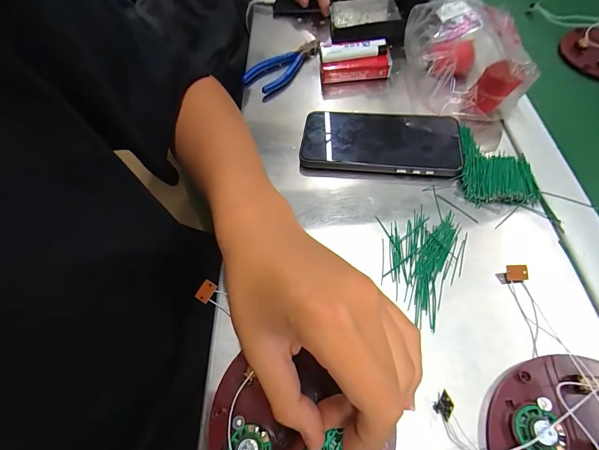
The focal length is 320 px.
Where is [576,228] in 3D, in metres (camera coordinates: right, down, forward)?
(0.243, 0.003, 0.276)

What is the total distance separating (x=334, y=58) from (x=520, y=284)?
320 millimetres

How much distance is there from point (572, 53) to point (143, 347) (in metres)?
0.614

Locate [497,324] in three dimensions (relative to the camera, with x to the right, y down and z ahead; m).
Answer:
(0.152, 0.076, 0.244)

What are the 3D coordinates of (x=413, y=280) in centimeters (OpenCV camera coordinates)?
(9.6, 4.7, 26.9)

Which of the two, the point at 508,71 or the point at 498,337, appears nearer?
the point at 498,337

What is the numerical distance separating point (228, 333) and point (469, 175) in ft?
0.867

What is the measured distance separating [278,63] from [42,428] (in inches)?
18.66

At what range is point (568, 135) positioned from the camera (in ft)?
1.407

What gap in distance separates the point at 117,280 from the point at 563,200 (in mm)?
426

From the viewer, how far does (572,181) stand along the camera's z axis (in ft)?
1.194

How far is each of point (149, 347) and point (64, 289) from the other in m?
0.096

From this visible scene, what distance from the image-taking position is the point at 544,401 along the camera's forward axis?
204mm

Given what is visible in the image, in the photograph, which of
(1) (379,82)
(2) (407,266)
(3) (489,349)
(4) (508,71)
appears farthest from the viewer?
(1) (379,82)

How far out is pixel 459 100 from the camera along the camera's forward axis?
352 mm

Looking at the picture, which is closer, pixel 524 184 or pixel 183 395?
pixel 524 184

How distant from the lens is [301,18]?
19.78 inches

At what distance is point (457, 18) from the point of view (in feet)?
1.071

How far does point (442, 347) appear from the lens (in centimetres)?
24.0

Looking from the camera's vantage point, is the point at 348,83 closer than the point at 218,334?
No

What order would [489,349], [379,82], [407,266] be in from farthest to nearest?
1. [379,82]
2. [407,266]
3. [489,349]

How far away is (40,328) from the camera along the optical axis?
30.0cm

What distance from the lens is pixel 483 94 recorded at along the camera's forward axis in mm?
340
